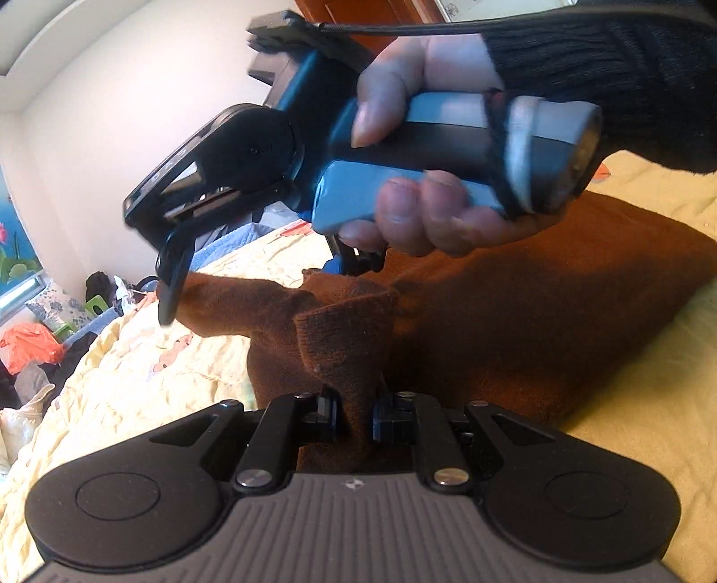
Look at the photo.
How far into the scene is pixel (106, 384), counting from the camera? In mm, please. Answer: 376 mm, roughly.
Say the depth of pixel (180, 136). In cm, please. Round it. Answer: It's roughly 207 cm from the lens.
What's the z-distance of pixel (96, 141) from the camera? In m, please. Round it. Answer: The camera is 1.91 m from pixel (96, 141).
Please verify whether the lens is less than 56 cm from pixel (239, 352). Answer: Yes.
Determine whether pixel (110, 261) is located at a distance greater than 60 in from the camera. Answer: Yes.
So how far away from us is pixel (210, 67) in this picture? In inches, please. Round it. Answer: 75 in.
